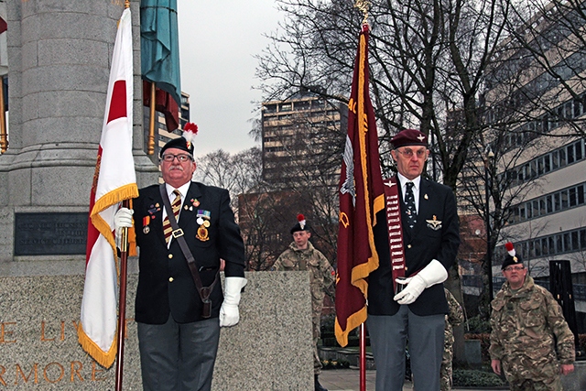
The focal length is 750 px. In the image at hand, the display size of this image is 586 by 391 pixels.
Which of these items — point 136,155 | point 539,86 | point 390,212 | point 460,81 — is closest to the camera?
point 390,212

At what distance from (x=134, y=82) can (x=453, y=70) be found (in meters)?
14.4

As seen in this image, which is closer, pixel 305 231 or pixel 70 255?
pixel 70 255

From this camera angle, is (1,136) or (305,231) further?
(305,231)

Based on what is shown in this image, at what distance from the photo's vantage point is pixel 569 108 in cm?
3666

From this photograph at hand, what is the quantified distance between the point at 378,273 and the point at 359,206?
50 cm

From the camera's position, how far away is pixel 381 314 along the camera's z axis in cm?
509

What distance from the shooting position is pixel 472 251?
42594 millimetres

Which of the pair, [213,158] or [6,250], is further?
[213,158]

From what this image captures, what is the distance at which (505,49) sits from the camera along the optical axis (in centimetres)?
1923

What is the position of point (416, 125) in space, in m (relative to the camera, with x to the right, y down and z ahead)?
(3.83, -2.16, 23.19)

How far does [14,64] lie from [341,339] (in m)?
5.34

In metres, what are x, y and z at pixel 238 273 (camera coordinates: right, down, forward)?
(-0.38, 0.55, 5.25)

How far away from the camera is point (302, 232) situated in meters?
11.2

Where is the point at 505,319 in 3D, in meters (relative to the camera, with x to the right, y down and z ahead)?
(2.39, 1.39, 8.38)

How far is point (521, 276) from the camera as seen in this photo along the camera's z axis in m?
8.30

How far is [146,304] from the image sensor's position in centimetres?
520

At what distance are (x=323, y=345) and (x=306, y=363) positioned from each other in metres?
29.8

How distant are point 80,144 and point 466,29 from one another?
14.9 metres

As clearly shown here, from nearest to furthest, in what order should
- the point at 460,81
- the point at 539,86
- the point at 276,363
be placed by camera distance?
1. the point at 276,363
2. the point at 460,81
3. the point at 539,86

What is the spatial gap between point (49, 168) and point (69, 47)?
4.58ft

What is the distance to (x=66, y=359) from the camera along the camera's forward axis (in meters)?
6.39

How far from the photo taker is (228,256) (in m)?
5.29
